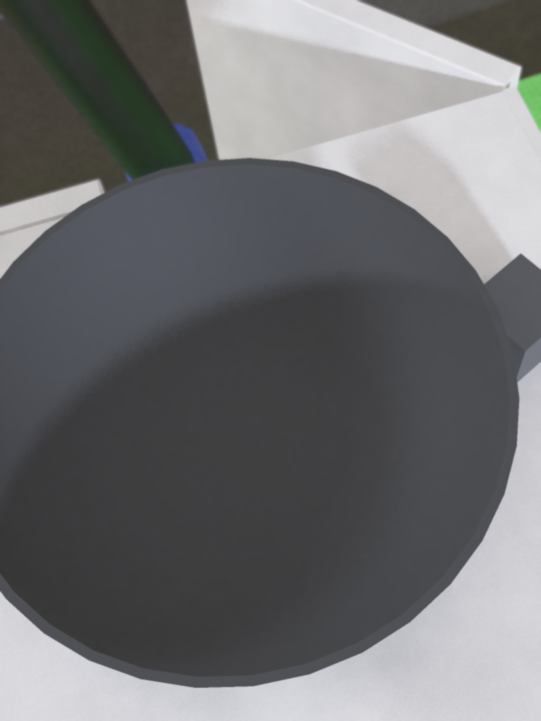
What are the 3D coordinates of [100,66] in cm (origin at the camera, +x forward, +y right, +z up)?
(80.2, -13.9, 24.1)

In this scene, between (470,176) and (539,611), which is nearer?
(539,611)

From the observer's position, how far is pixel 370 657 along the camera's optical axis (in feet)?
1.048

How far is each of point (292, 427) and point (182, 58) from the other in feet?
3.547

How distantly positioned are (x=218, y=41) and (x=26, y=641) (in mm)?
325

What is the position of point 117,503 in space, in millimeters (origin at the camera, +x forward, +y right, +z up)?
(344, -54, -50)

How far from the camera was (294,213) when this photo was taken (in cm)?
35.8

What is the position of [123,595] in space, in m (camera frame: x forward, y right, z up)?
(0.315, -0.047, -0.076)

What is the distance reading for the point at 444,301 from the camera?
334 mm

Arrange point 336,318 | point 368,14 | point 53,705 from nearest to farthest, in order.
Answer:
point 53,705, point 336,318, point 368,14

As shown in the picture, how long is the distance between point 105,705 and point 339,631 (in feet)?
0.285

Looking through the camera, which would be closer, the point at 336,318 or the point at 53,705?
the point at 53,705

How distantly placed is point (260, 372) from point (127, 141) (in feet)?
1.889

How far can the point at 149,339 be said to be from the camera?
0.369 meters

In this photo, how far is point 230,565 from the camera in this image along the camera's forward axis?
33.2 cm

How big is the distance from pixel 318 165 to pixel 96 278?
11.1 cm

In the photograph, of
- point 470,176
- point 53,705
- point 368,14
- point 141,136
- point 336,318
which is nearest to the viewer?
point 53,705

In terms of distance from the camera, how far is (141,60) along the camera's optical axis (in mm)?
1314

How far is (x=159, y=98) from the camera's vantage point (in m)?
1.385

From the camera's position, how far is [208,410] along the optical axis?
359 millimetres

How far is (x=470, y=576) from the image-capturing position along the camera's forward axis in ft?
1.078

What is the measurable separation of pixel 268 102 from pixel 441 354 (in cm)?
24.9
